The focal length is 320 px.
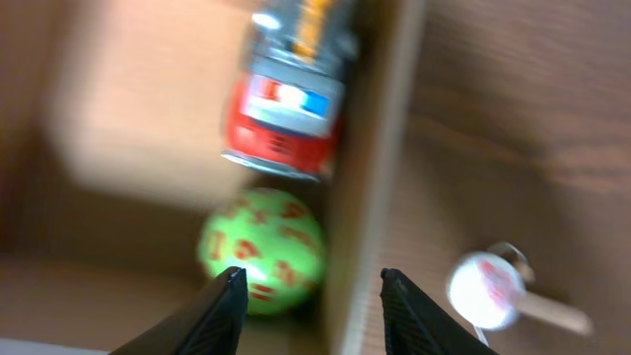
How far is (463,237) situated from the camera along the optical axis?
0.233 meters

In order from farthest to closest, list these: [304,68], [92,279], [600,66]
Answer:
[600,66] → [92,279] → [304,68]

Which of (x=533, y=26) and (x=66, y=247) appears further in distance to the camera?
(x=533, y=26)

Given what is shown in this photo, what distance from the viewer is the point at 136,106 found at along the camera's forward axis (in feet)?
0.659

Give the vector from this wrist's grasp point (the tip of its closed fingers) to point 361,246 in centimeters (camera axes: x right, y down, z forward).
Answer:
(2.1, -0.6, 3.9)

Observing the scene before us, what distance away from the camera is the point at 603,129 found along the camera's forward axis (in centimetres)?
25.6

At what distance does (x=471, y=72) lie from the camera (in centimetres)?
23.9

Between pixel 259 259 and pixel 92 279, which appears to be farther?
pixel 92 279

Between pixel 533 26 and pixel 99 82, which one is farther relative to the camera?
pixel 533 26

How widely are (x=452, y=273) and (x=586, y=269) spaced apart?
114 mm

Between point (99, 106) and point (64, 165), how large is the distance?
0.041 meters

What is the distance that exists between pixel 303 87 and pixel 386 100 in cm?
3.8

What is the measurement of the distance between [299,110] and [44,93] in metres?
0.165

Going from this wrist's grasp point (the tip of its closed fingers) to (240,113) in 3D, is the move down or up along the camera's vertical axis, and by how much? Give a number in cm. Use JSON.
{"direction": "up", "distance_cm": 6.6}

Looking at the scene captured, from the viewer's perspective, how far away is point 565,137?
250 millimetres

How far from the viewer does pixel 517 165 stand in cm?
24.2

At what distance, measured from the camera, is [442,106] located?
235 mm

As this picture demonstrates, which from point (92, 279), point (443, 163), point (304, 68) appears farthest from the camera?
point (443, 163)

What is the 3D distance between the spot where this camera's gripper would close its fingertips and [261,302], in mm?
76

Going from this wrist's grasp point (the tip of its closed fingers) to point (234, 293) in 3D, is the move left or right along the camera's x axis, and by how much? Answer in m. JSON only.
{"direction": "left", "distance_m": 0.022}

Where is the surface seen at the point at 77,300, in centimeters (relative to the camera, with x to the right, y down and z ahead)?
(-11.9, 6.3, 16.1)

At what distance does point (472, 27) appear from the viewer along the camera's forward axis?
24.1 cm

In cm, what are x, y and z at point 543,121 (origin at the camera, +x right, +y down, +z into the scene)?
(18.0, -4.2, 24.7)

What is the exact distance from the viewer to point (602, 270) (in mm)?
250

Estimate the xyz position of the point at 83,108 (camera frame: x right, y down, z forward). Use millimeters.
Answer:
(-142, -41, 196)

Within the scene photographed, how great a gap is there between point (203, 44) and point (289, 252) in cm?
14.6

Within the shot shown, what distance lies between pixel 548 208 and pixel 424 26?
16.9 centimetres
